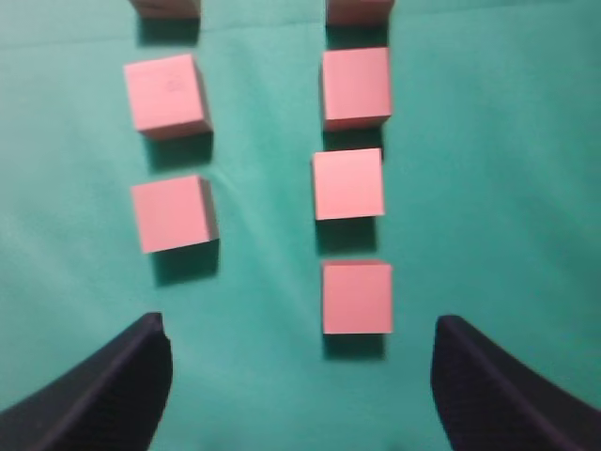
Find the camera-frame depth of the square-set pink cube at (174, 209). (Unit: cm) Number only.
20.2

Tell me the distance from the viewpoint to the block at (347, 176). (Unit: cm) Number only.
20.4

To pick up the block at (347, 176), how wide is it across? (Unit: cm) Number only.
3.0

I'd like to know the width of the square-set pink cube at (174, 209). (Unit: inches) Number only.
1.4

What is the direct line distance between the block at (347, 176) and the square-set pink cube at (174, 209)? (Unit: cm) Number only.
7.8

